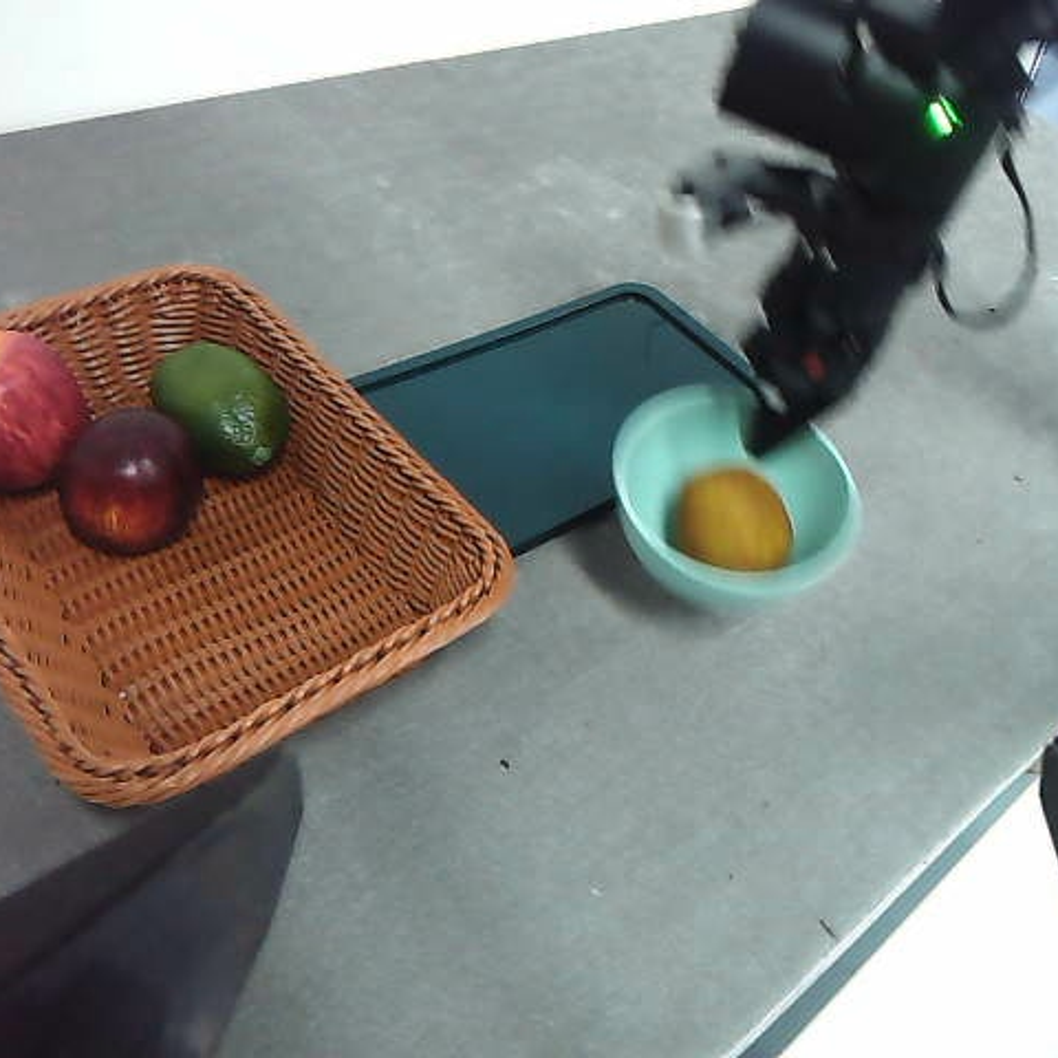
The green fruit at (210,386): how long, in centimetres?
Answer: Estimated 7.2 centimetres.
